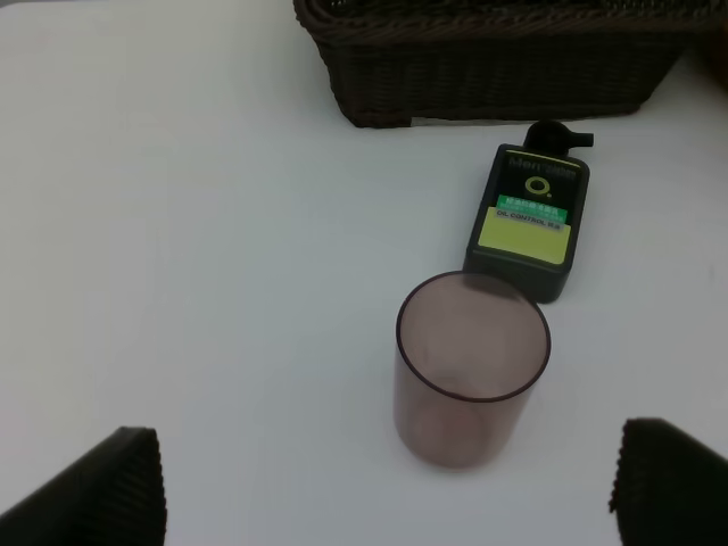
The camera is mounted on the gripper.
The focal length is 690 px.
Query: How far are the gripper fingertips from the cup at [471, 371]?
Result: 0.265 metres
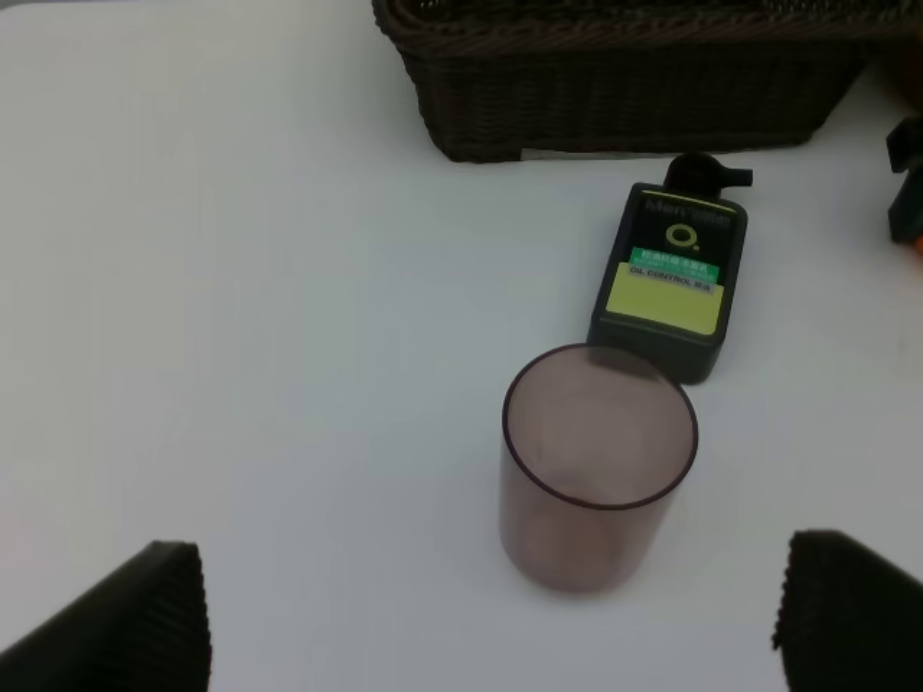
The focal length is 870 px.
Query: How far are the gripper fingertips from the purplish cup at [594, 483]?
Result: 0.273 metres
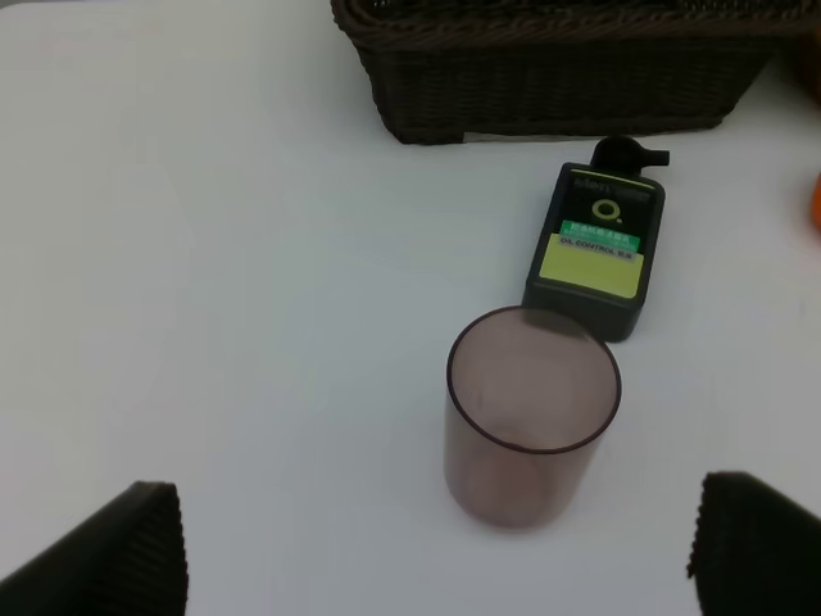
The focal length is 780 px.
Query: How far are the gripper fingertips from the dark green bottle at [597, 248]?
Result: 0.332 metres
